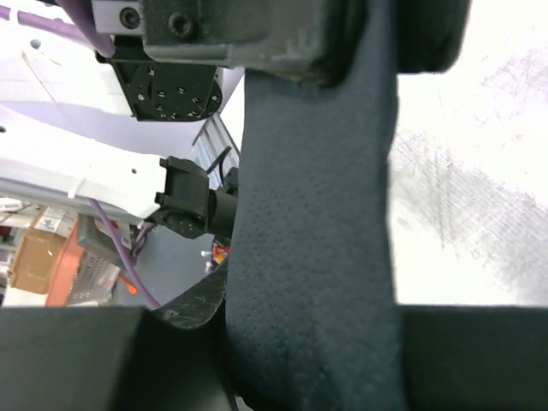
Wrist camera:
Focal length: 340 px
the napkin at (317, 188) camera range (cm):
5
the spot at pixel (161, 276) range from camera (cm):
70
depth to the spot at pixel (511, 23) (cm):
28
